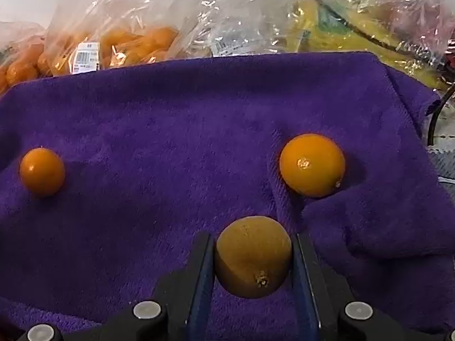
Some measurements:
Could you tell me the width of the small round orange fruit at (312, 165)? (Unit: cm)
=> 3.5
How much distance separates the camera from the dull yellow-green round citrus fruit at (253, 256)? (Unit: cm)
=> 10.6
Give the 3D distance separating the small round orange fruit at (312, 165) and the dull yellow-green round citrus fruit at (253, 256). (Unit: cm)
=> 7.9
